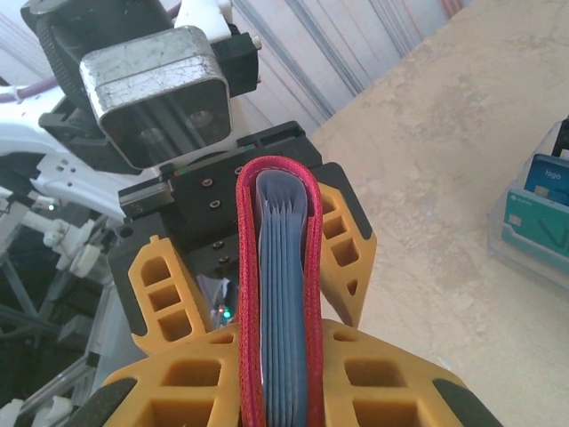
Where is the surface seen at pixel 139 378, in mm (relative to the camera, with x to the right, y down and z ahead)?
(-26, 30, 63)

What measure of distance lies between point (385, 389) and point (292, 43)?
682 millimetres

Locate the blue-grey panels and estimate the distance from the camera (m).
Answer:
(283, 267), 0.074 m

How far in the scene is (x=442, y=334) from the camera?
1.080 ft

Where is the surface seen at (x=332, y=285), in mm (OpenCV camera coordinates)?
(20, 30, 143)

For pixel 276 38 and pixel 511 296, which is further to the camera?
pixel 276 38

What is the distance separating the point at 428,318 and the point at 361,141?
31.9cm

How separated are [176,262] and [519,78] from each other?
48.8 centimetres

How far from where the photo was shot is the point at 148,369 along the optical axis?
66 millimetres

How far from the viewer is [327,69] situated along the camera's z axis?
2.263 feet

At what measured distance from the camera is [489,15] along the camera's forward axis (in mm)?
542

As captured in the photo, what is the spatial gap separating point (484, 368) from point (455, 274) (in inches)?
3.61

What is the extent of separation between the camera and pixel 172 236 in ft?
0.53

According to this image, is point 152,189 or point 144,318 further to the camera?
point 152,189

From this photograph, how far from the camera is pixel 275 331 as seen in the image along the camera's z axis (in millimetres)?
66

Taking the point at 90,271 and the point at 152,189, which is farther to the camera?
the point at 90,271

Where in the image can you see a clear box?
[533,222]

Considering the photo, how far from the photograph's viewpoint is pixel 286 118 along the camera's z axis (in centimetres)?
74.0

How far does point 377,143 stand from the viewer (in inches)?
21.53
